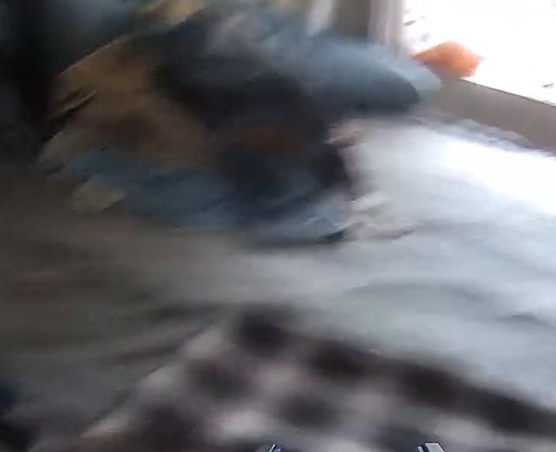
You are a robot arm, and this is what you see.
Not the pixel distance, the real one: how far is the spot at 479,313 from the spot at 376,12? 193.0 cm
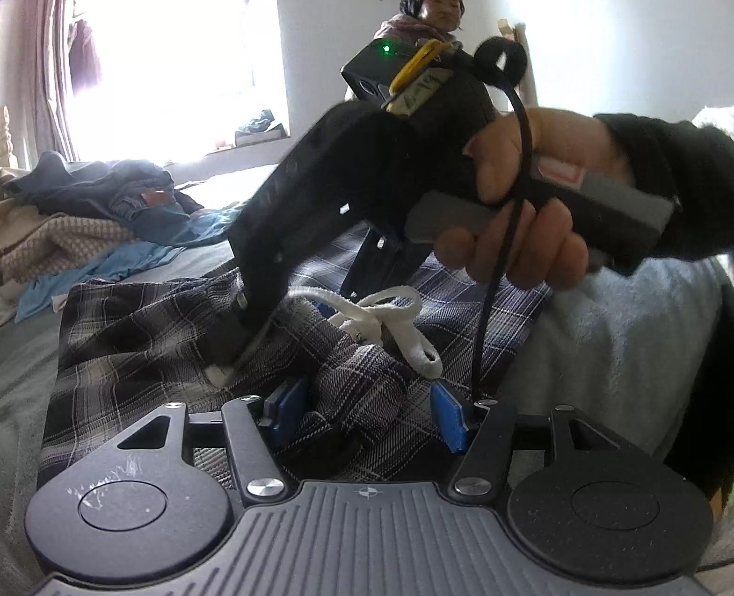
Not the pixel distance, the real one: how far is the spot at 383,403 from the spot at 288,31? 253.0 cm
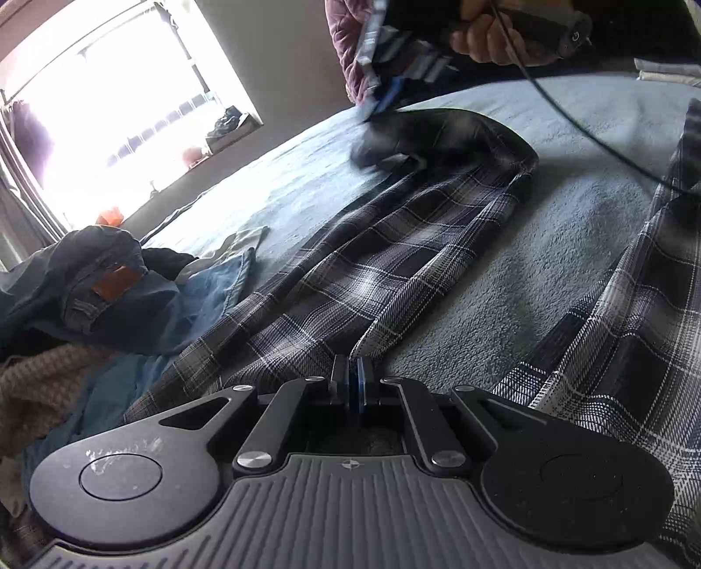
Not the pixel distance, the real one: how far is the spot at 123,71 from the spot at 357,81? 217.4 cm
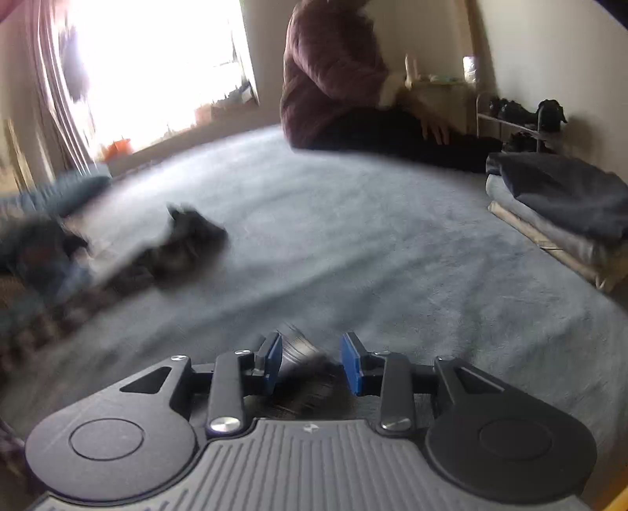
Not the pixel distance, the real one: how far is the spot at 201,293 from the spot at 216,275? 3.5 cm
